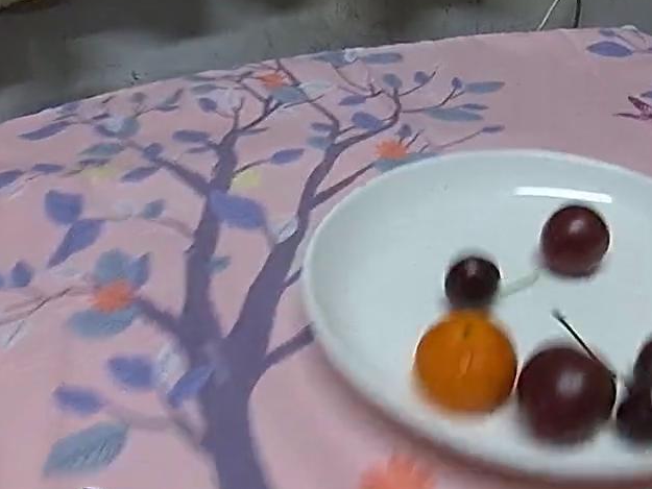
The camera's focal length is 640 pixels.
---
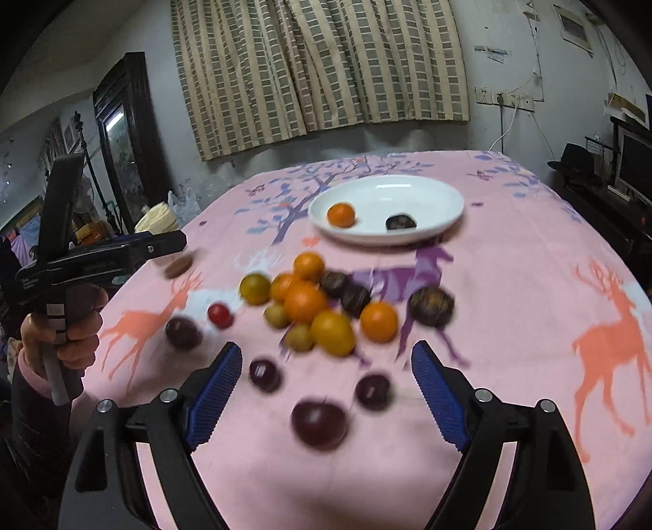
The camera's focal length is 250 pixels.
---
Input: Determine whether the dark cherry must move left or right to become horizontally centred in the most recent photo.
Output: right
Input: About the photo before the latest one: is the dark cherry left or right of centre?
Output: right
